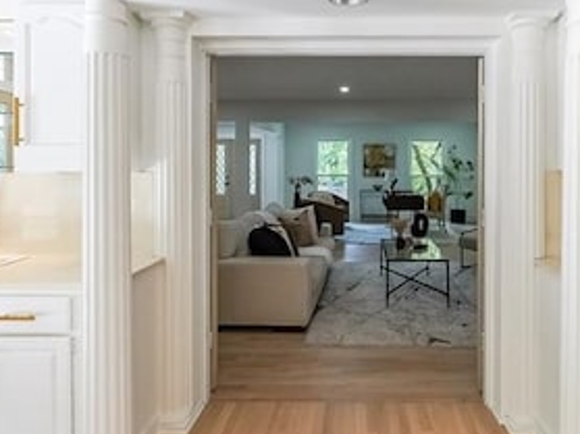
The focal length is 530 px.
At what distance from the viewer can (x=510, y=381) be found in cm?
285

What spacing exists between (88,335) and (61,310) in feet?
0.95

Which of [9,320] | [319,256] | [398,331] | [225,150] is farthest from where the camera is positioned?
[225,150]

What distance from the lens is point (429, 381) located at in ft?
11.6

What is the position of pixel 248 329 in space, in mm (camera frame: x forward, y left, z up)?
(4778, 318, -950)

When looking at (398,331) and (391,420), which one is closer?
(391,420)

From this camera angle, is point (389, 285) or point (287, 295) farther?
point (389, 285)

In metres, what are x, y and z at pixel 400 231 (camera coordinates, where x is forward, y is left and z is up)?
(6.16, -1.33, -0.15)

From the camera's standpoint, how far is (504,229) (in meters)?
2.85

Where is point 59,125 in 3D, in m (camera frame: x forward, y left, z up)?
(2.66, 1.07, 0.45)

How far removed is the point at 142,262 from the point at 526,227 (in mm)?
2021

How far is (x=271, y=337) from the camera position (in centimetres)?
455

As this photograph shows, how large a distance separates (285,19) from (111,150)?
1.25m

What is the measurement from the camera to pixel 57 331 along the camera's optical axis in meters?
2.45

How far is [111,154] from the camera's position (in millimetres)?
2179

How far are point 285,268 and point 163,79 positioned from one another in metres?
2.19

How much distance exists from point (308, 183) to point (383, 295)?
665cm

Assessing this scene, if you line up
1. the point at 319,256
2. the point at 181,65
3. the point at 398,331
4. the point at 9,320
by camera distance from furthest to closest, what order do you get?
the point at 319,256 → the point at 398,331 → the point at 181,65 → the point at 9,320

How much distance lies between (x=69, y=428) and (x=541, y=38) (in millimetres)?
2932

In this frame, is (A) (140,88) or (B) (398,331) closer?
(A) (140,88)

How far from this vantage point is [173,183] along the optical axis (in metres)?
2.99

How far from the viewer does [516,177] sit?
2.75 m

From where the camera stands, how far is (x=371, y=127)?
12121 millimetres
